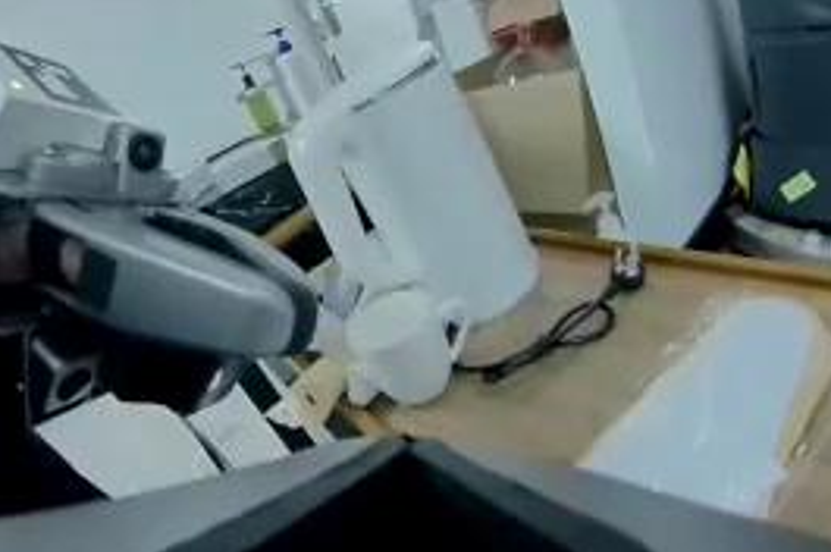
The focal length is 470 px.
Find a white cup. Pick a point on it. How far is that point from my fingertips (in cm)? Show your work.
Where the fingertips would meet: at (397, 439), depth ≈ 10.7 cm
White cup: at (402, 343), depth ≈ 38.2 cm
Forward = object depth − fingertip depth = 38.2 − 10.7 = 27.5 cm
Right of the fingertips ≈ -1.3 cm
Down from the fingertips ≈ 5.1 cm
Straight-line distance = √(forward² + right² + down²) = √(27.5² + (-1.3)² + 5.1²) = 28.0 cm
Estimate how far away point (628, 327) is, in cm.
37.4
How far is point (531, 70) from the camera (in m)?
1.27
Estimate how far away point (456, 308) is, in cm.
42.3
